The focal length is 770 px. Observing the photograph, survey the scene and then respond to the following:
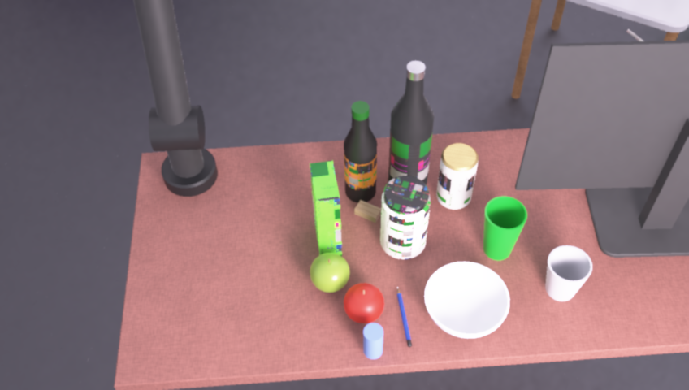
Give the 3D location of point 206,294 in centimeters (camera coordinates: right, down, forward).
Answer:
(-24.2, 17.5, 135.3)

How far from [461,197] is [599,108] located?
32.2 centimetres

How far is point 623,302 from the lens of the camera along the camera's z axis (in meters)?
1.33

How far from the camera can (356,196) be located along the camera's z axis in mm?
1453

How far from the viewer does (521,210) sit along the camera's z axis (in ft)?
4.35

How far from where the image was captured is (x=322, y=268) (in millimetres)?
1308

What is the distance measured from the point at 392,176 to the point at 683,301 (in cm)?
55.6

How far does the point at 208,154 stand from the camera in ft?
4.93

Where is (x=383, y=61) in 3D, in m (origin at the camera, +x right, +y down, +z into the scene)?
(0.136, -0.460, 2.648)

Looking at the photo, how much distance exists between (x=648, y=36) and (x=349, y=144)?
177.1cm

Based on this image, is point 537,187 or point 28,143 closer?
point 537,187

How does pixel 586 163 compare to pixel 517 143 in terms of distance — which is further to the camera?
pixel 517 143

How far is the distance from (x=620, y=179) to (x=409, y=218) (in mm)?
378

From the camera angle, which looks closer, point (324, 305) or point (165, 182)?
point (324, 305)

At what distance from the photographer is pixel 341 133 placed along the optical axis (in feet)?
8.04

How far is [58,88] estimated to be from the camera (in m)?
2.60

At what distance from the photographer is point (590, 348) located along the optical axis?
127.7cm
